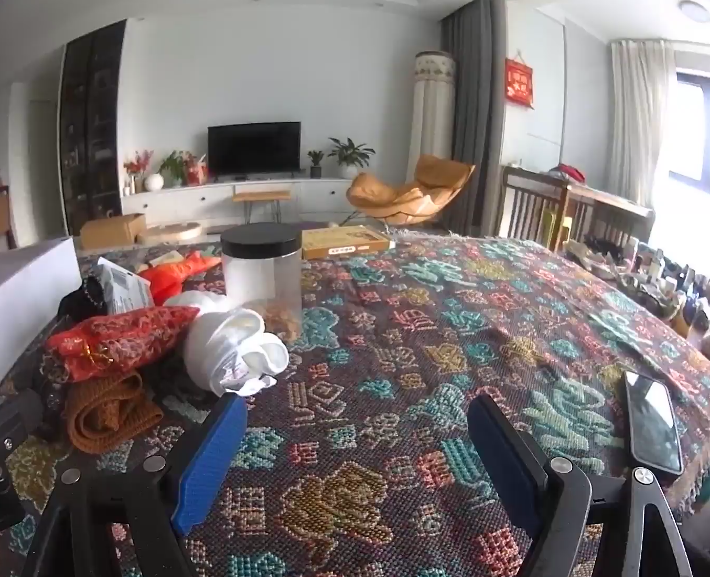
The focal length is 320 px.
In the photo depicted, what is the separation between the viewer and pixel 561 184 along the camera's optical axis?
6.132ft

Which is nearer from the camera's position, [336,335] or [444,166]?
[336,335]

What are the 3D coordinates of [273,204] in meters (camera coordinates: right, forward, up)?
(-0.747, 2.857, 0.782)

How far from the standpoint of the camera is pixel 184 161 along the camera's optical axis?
8.624ft

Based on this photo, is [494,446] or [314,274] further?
[314,274]

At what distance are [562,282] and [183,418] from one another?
69.3cm

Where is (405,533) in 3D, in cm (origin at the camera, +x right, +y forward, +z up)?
(3.2, 16.1, -15.4)

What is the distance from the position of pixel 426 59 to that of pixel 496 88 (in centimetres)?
75.5

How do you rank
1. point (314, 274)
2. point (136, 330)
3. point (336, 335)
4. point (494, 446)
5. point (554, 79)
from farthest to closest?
1. point (554, 79)
2. point (314, 274)
3. point (336, 335)
4. point (136, 330)
5. point (494, 446)

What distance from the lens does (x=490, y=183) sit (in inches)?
99.93

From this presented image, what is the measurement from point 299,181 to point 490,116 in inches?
71.89

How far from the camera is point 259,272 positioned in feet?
1.01

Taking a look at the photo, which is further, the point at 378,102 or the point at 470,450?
the point at 378,102

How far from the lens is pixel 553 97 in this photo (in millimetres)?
2231

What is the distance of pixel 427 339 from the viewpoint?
0.38m

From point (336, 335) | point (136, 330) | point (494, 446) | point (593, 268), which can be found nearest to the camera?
point (494, 446)

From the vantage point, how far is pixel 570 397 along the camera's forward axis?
10.82 inches

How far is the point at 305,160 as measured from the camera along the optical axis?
115.36 inches

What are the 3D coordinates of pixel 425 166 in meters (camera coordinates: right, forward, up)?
(0.600, 2.597, 1.055)

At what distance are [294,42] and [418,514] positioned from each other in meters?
3.47

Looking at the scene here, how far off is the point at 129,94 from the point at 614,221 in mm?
5058

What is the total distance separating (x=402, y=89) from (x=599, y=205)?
2.41 metres

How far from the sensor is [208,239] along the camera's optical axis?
8.145 ft
